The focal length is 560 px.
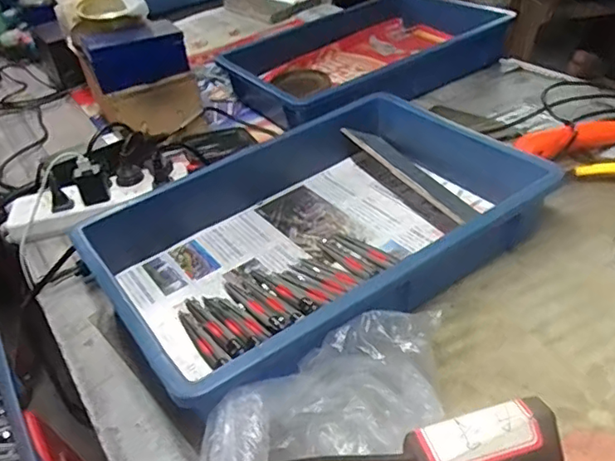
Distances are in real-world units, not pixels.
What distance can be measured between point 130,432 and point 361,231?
314 mm

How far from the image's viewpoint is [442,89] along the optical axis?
907 mm

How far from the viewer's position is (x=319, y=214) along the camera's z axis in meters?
0.667

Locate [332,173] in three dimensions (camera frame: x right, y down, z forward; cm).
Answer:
(3.2, -7.4, 73.4)

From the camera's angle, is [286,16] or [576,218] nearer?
[576,218]

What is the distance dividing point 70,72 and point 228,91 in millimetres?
322

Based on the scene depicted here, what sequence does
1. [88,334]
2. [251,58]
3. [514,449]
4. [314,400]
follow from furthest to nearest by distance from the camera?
[251,58] > [88,334] > [314,400] > [514,449]

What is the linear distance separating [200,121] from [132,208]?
31.3cm

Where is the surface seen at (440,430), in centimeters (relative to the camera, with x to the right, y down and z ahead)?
(6.5, 9.8, 27.6)

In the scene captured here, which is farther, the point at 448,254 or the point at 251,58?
the point at 251,58

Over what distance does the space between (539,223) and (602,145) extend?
0.178 metres

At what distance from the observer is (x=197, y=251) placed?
0.642 meters

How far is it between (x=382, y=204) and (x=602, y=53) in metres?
1.890

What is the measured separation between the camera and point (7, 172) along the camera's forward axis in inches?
34.49

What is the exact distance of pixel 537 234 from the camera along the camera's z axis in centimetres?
60.2

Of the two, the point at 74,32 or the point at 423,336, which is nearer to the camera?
the point at 423,336

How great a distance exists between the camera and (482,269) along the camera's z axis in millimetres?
578

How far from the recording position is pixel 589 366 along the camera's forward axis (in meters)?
0.465

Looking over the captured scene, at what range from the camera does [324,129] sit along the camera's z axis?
728 mm

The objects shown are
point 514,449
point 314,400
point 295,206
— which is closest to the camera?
point 514,449

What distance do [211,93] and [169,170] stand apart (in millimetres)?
339

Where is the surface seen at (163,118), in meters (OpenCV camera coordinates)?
(-0.215, -0.167, 0.839)

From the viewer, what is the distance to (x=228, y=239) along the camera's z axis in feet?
2.144
